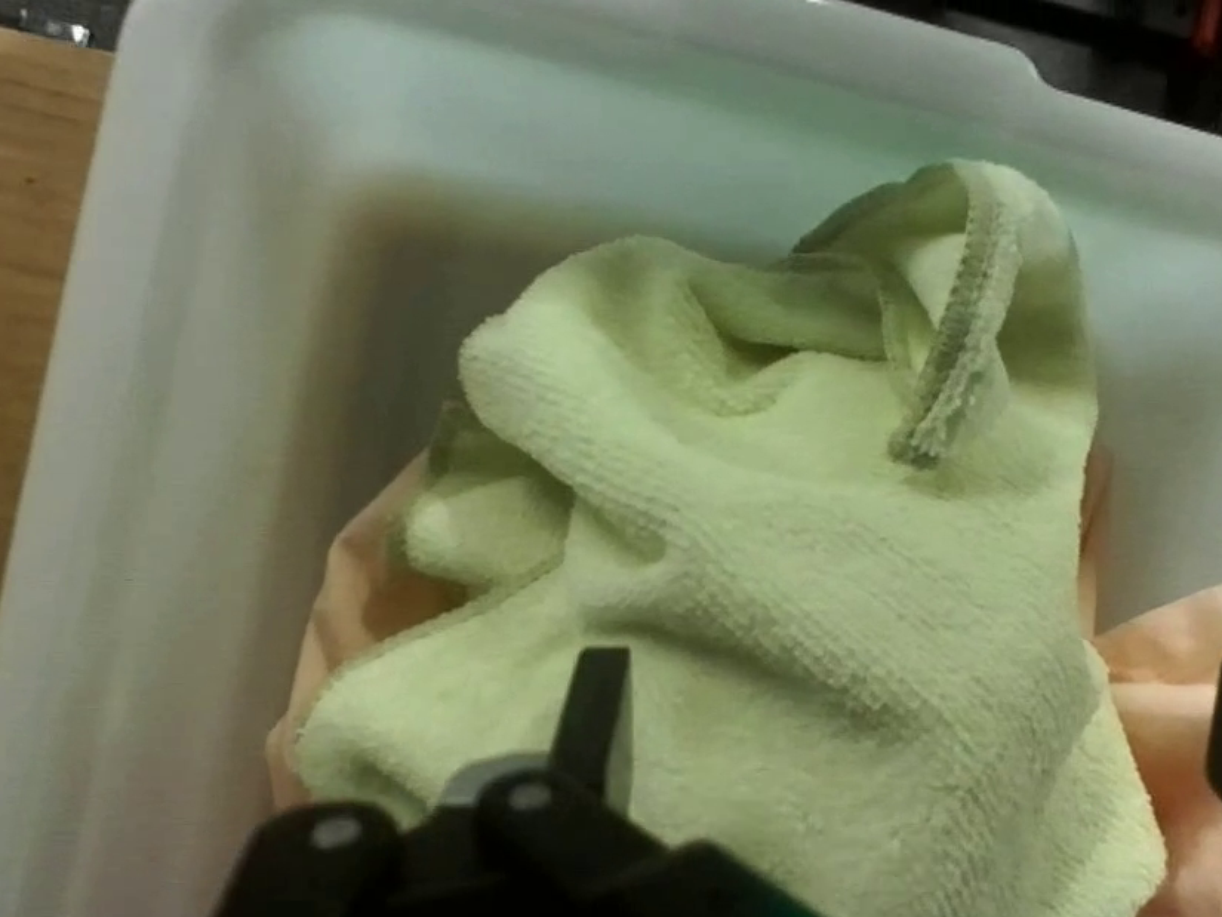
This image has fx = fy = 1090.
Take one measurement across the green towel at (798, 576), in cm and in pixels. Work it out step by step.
Actual size ≈ 14.6 cm
Opposite edges: (401, 635), (1078, 536)
Apparent size = √((1078 − 401)² + (635 − 536)²) = 684 px
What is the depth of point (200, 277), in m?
0.23
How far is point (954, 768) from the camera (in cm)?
19.4
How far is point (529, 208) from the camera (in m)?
0.30
